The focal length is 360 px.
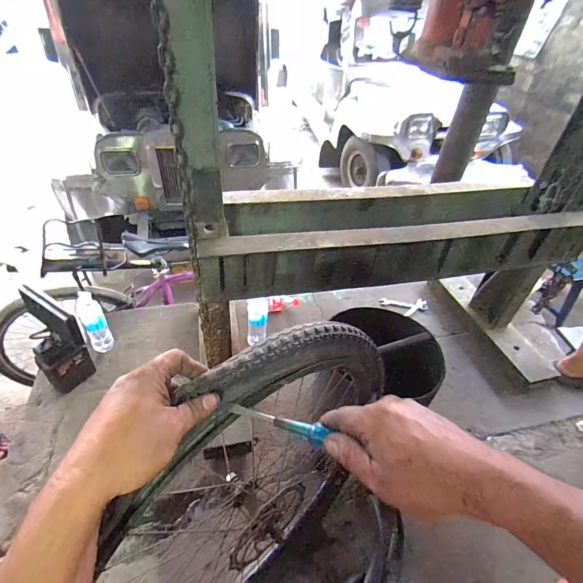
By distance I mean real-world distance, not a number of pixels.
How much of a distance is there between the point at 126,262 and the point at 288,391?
0.857 meters

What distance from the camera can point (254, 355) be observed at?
400 millimetres

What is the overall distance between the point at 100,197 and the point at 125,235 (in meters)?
1.057

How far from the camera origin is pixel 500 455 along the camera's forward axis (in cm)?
27.7

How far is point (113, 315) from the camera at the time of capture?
1363mm

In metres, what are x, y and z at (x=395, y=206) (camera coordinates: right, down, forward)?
(0.296, -0.242, 1.010)

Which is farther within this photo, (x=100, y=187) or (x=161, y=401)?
(x=100, y=187)

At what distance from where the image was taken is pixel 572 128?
95.1 cm

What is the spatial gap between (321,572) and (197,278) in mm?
681

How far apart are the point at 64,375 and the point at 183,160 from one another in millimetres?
732

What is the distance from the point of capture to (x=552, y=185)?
1.014 m

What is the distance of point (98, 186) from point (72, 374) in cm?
156.3

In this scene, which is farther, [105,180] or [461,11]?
[105,180]

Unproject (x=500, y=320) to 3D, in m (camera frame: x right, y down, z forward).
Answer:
(0.755, 0.103, 1.283)

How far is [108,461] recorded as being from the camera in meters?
0.271

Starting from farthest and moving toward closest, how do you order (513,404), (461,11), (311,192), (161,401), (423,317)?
(423,317) → (513,404) → (311,192) → (461,11) → (161,401)

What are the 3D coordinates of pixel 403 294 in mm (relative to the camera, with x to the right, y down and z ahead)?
(464, 14, 1471)

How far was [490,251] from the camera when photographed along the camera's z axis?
0.935 meters

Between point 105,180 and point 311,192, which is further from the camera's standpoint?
point 105,180

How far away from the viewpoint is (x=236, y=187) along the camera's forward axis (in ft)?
8.087

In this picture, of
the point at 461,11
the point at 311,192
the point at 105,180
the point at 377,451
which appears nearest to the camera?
the point at 377,451

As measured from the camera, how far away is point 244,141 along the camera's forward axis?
7.536 ft

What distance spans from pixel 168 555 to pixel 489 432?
91.0 cm
